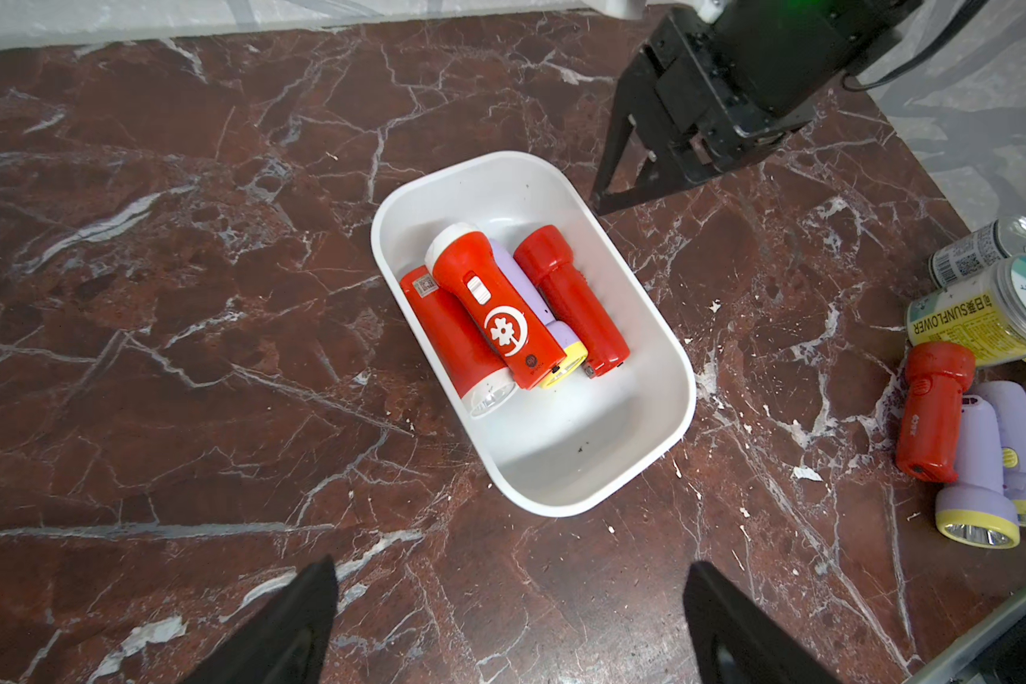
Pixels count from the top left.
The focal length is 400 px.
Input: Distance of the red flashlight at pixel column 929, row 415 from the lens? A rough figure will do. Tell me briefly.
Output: Maybe 0.36 m.
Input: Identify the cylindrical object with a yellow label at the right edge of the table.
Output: A can
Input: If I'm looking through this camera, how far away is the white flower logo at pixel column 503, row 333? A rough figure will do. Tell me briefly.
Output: It's roughly 0.27 m from the lens.
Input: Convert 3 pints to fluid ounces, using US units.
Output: 48 fluid ounces
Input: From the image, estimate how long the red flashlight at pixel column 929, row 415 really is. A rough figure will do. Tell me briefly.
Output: Estimated 0.13 m.
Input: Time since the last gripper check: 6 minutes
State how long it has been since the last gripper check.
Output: It has been 6 minutes since the last gripper check.
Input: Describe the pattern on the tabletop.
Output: Marble-like white and grey veins
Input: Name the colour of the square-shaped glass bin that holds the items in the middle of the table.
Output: The bin in the middle isn't square or glass; it is a white, opaque, rounded rectangular one.
